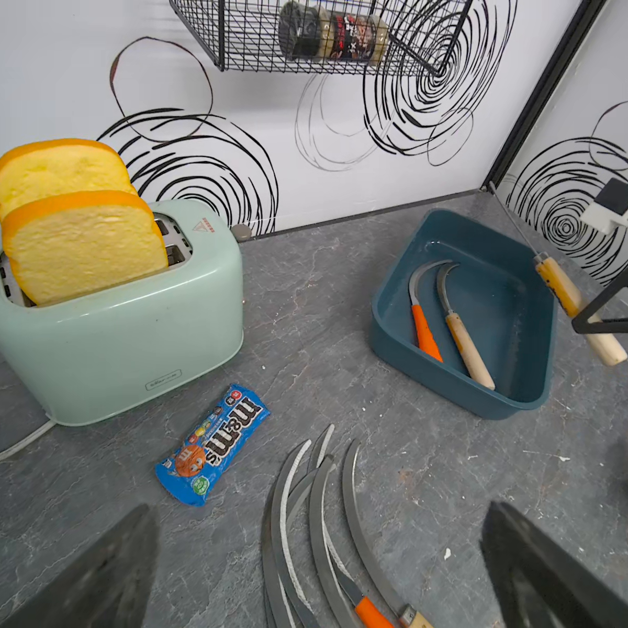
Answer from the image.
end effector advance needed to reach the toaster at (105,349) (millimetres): 205
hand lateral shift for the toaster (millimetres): left: 191
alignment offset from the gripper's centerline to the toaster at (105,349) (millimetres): left: 191, down: 78
